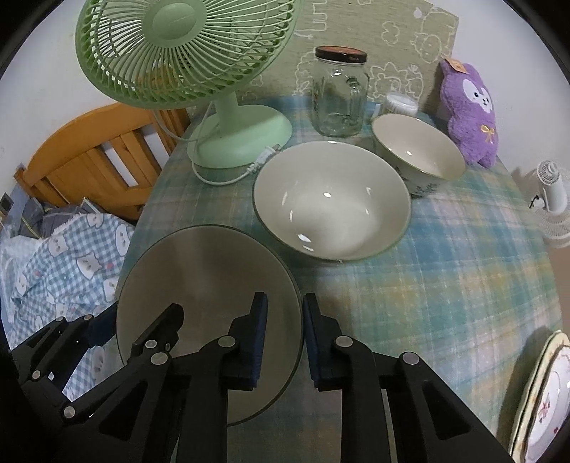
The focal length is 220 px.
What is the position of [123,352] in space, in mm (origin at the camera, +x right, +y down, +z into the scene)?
(-106, 72, 104)

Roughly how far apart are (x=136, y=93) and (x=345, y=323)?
29.1 cm

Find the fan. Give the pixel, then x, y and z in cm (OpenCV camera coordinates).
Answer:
(228, 107), at (-7.8, -19.5, 26.3)

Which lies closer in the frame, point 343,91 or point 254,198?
point 254,198

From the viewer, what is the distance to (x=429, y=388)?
0.163 feet

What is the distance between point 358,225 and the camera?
0.200 meters

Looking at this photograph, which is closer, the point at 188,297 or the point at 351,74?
the point at 188,297

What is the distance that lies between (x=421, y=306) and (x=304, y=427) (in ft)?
0.504

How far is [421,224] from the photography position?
22.1 centimetres

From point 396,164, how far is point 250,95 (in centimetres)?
33.2

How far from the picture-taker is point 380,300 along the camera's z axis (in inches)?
7.24

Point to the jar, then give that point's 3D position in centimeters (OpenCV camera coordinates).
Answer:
(338, 96), at (7.4, -19.6, 23.8)

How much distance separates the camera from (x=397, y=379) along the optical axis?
0.198 ft

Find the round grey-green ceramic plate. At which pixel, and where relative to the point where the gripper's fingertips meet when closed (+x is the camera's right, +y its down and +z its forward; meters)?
[207, 285], offset (-0.057, -0.006, 0.024)

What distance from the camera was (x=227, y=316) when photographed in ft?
0.509

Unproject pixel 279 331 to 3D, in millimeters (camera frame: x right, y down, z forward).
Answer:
(-2, 47, 114)

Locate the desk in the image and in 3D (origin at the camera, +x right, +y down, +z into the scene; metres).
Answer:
(445,285), at (0.171, 0.044, 0.182)

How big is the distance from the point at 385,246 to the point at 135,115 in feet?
1.710

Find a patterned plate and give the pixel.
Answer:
(545, 399)

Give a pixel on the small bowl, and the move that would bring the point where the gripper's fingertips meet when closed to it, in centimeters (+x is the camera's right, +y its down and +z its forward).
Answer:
(417, 157), offset (17.7, -15.2, 10.7)

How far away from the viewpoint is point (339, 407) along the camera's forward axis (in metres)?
0.140

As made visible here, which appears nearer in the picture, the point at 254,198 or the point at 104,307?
the point at 254,198

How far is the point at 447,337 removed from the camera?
0.156m
